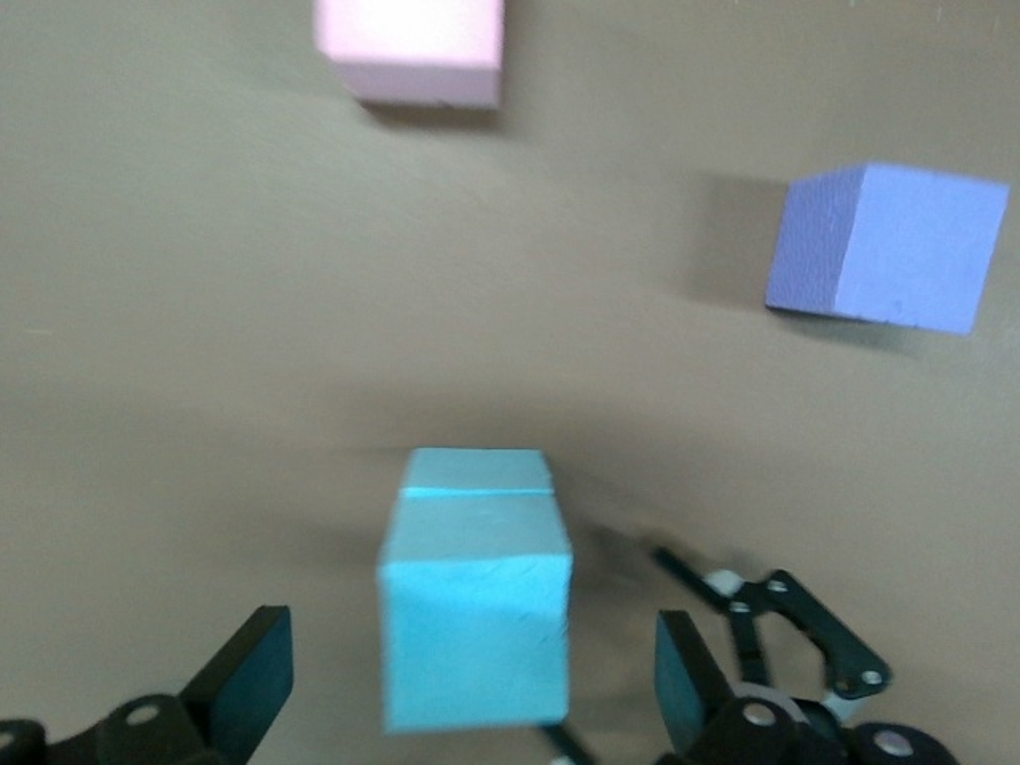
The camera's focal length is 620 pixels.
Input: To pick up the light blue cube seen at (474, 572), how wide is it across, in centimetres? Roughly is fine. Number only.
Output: 6
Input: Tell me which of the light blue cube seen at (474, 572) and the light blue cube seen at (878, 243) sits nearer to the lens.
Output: light blue cube seen at (474, 572)
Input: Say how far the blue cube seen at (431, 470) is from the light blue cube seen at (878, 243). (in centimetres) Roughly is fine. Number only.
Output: 20
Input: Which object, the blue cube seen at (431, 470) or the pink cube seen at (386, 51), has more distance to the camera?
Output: blue cube
